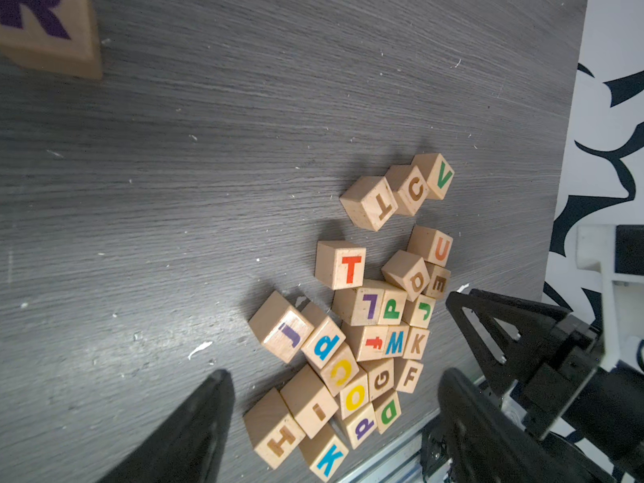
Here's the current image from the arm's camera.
Question: dist the point at (314, 283) to the point at (570, 42)?
A) 0.303 m
B) 0.552 m
Answer: B

Question: Need depth of the point at (457, 463) from the camera.
A) 0.084 m
B) 0.158 m
Answer: A

Question: Which is nearer in depth, the point at (314, 283) or the point at (59, 308)?
A) the point at (314, 283)
B) the point at (59, 308)
Answer: B

